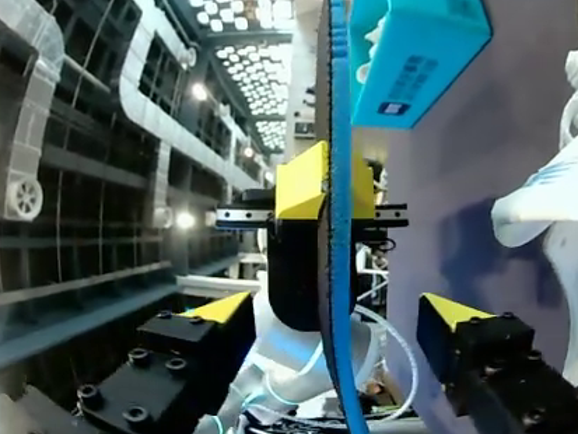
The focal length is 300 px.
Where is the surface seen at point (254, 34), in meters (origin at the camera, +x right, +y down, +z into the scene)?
(-1.102, -4.752, 6.688)

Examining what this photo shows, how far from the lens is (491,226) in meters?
0.299

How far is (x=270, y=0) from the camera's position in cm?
547.8

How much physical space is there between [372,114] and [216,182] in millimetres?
8106

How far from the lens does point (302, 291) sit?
20.3 cm

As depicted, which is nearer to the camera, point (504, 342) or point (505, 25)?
point (504, 342)

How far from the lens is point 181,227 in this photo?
7176mm

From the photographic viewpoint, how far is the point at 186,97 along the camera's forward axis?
7145mm

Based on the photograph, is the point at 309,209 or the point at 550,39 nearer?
the point at 309,209

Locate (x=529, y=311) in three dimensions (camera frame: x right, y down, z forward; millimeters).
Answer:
(238, 106, 215)

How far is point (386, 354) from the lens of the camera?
764 millimetres

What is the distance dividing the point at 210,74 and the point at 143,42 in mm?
2796

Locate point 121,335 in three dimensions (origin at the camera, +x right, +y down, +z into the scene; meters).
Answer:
(-3.651, 2.546, 5.190)

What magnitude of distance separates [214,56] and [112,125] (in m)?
3.758

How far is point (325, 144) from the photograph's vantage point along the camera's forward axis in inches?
4.32

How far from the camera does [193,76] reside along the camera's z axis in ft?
23.323

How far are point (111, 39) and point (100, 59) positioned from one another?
0.499 meters

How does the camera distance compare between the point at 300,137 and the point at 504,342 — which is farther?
the point at 300,137

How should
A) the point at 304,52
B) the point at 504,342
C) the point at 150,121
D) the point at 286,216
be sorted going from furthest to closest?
the point at 304,52 → the point at 150,121 → the point at 286,216 → the point at 504,342

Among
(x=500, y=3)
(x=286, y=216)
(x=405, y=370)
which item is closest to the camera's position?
(x=286, y=216)

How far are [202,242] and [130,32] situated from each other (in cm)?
555.9

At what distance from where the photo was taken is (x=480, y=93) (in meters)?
0.304

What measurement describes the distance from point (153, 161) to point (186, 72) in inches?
104.17
